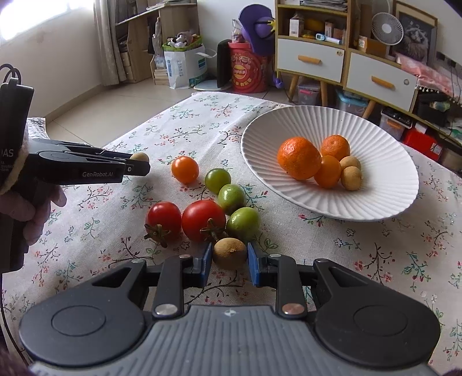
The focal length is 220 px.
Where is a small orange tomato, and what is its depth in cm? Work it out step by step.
Pixel: (185, 169)
Edge pixels: (176, 178), (194, 160)
Size in pixels = √((194 − 176)² + (178 − 160)²) = 25 px
True size ≈ 2.9 cm
Distance from the camera = focal length × true size ÷ size in pixels = 220 × 2.9 ÷ 25 = 25.5 cm
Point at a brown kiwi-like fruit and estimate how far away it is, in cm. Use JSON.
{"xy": [230, 251], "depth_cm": 13.1}
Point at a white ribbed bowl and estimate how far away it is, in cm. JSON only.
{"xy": [389, 189], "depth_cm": 18.0}
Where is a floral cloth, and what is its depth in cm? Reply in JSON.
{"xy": [66, 245], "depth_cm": 19.1}
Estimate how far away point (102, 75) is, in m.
1.680
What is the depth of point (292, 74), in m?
1.006
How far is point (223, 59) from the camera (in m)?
1.158
